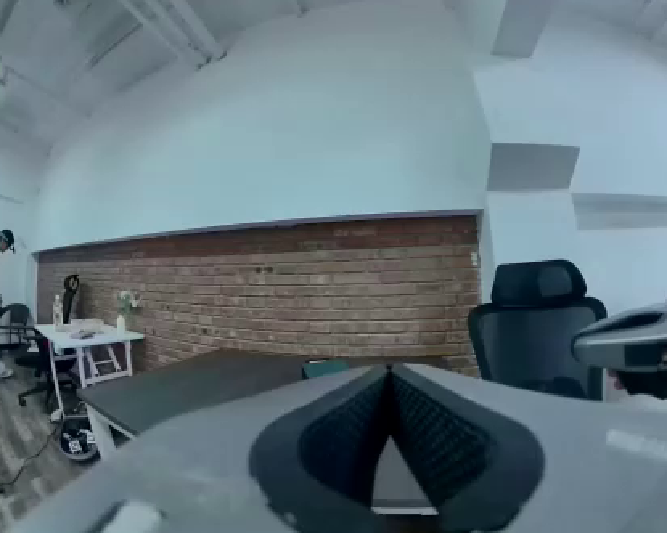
Prompt: Work out whether point (190, 177) or point (434, 339) is the more distant one.
Response: point (190, 177)

Prompt: Point (356, 124) is how far from the camera? (Unit: m) A rough figure will do. Just the number.
Response: 1.08

Prompt: I'm wondering how far point (277, 211) is from point (399, 206). (Unit: m) A rough figure will do. Just the number.
Response: 0.58

Prompt: Seen from the camera, which is farther off, point (185, 132) or point (277, 211)?
Response: point (185, 132)

Prompt: How much is the distance from point (185, 132) to point (190, 177)? (Unit: m) A rough figure will do. Just the number.
Response: 0.40

Prompt: Compute the depth of point (217, 145) in camera coordinates. (Unit: m) A rough figure will do. Just the number.
Response: 1.32

